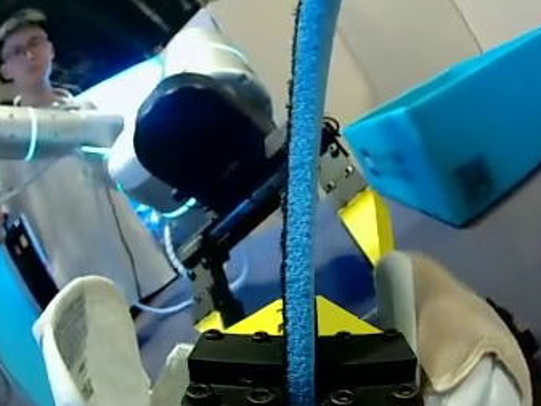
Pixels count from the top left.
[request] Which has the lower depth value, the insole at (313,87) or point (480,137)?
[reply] insole at (313,87)
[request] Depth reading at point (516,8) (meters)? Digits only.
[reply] 1.370
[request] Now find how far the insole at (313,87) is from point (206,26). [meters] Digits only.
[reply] 1.975
